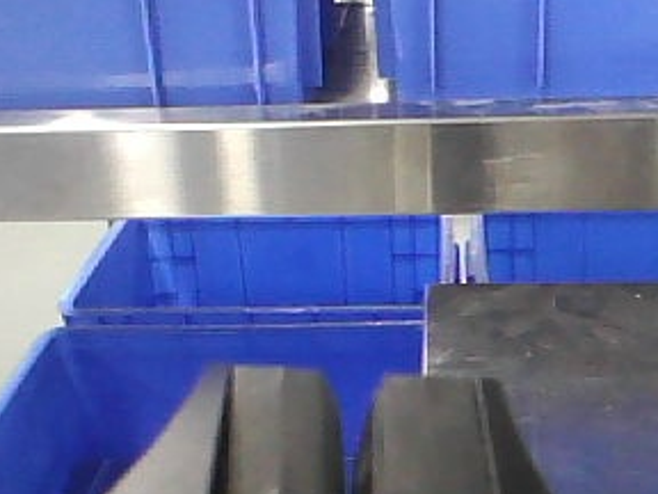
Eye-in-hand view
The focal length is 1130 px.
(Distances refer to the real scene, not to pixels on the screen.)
Input: Report the point-to-point distance between pixel [531, 124] and pixel [599, 394].
Output: around 16.3 centimeters
Input: From the camera, how far is pixel [531, 124]?
Output: around 63.5 centimeters
Input: Which one's further back, pixel [172, 264] or pixel [512, 206]?
Output: pixel [172, 264]
Input: Which would the camera see as farther away: pixel [33, 24] or pixel [336, 460]?
Output: pixel [33, 24]
Input: Would you say pixel [599, 394] sits under 90 centimeters away from the camera? Answer yes or no.
Output: yes
Input: Could you estimate how far pixel [407, 227] is from the camera?
Output: around 139.4 centimeters
